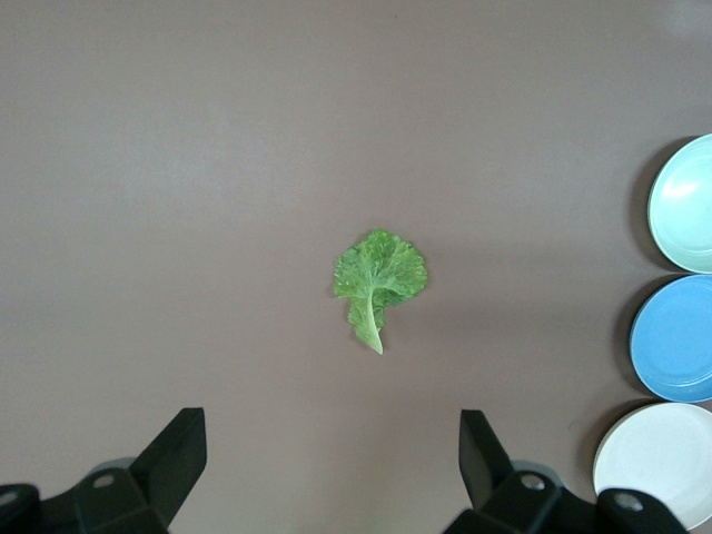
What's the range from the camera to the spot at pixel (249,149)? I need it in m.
0.590m

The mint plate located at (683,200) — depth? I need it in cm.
61.4cm

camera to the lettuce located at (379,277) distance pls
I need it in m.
0.608m

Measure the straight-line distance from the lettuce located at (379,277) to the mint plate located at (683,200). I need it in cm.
45.1cm

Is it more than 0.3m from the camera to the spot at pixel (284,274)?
yes

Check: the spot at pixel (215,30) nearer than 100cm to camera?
yes

